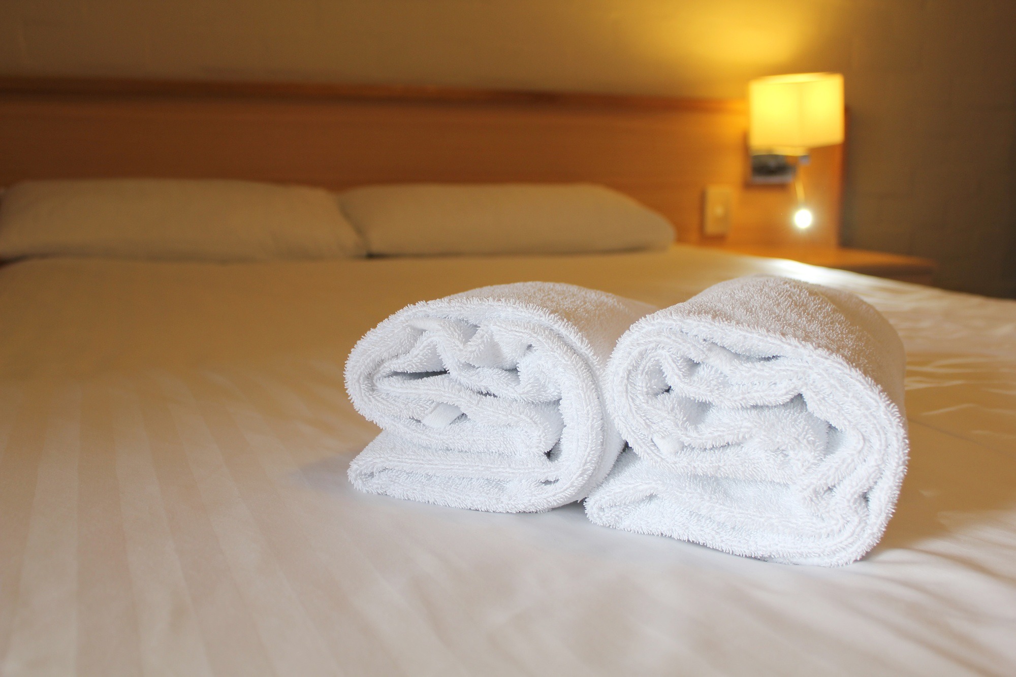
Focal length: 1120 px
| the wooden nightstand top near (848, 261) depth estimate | 7.9 feet |
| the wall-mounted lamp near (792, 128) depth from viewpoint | 8.3 feet |
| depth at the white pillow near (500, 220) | 7.0 feet |
